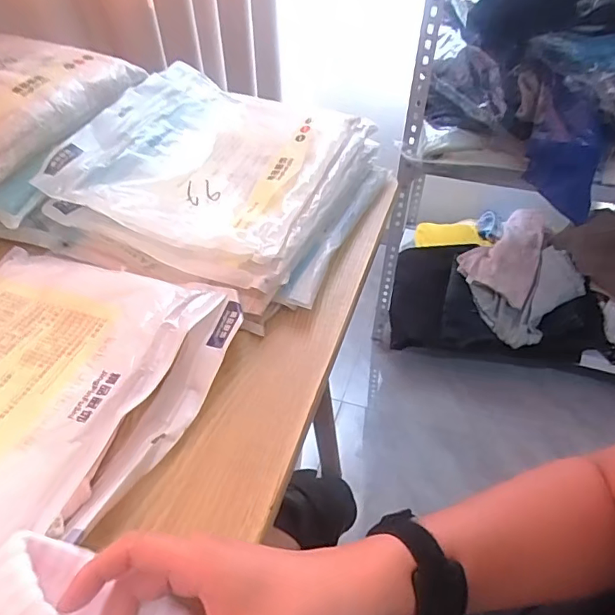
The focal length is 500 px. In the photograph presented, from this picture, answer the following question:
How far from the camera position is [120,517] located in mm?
348

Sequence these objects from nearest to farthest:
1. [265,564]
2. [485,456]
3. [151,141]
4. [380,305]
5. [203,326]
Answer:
1. [265,564]
2. [203,326]
3. [151,141]
4. [485,456]
5. [380,305]

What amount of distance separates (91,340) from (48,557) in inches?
7.03

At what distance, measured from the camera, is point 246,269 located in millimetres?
465

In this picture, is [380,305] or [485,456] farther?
[380,305]

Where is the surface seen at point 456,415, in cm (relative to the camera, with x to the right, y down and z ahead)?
(38.0, 27.7, 127.0)

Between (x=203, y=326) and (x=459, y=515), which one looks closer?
(x=459, y=515)

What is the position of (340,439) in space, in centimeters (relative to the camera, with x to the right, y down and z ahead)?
(8.2, 32.4, 122.1)

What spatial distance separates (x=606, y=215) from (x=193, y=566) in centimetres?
131.9

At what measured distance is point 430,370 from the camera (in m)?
1.356

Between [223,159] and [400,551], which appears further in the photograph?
[223,159]

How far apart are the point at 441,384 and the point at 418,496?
31.1cm

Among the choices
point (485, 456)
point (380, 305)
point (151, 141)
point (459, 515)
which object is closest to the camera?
point (459, 515)

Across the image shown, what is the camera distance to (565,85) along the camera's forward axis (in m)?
0.789

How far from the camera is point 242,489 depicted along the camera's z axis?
36.2cm

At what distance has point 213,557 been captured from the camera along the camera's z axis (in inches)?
10.16

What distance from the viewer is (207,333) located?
1.433 feet

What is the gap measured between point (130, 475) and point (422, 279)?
1.053m

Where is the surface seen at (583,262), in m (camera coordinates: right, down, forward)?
(0.653, -0.107, 1.180)

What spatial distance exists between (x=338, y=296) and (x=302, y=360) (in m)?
0.087

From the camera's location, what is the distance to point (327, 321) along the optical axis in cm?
48.1

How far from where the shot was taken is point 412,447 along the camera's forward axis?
1.217 metres

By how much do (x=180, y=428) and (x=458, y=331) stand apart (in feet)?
3.265
